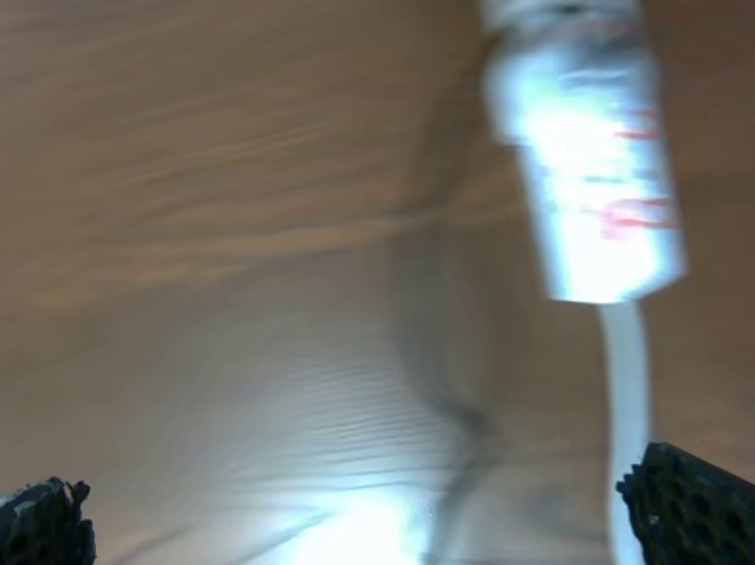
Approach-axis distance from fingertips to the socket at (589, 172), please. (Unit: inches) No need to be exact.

10

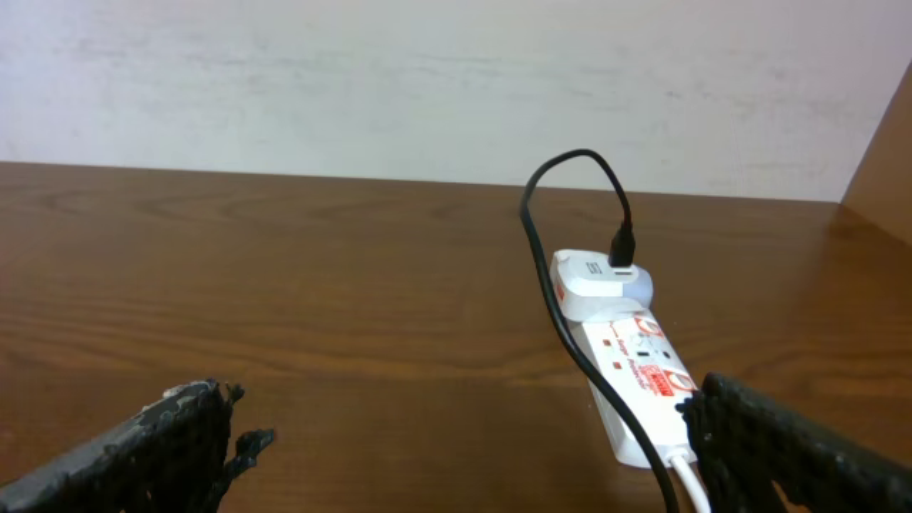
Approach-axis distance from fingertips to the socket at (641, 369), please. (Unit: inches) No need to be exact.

7

